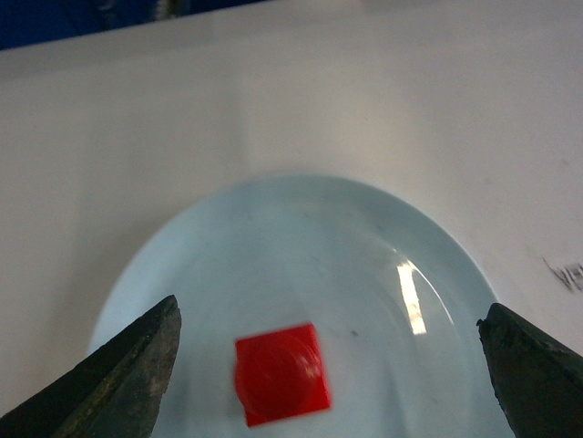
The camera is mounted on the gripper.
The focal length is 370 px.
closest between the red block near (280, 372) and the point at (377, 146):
red block near (280, 372)
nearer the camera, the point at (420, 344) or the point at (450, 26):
point at (420, 344)
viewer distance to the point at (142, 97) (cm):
24
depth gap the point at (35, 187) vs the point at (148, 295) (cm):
4
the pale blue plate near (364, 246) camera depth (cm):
19
